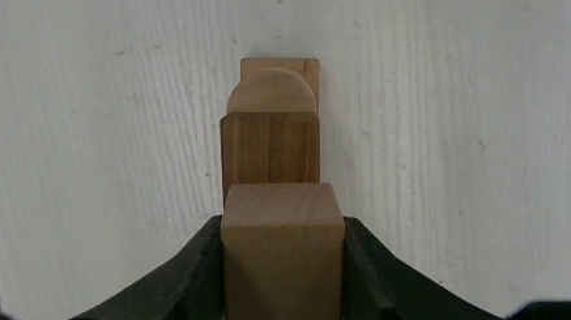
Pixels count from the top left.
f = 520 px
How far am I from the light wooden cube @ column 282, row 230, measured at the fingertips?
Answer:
about 2.7 cm
